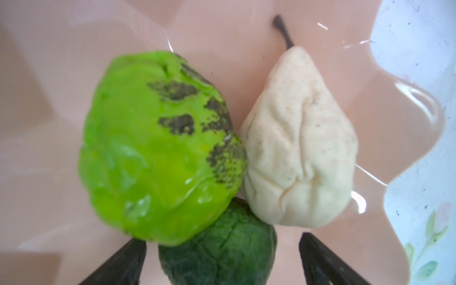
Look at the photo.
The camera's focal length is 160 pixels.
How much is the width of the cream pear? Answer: around 4.8 cm
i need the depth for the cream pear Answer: around 6.6 cm
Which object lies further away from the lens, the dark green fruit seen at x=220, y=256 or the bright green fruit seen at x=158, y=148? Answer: the dark green fruit
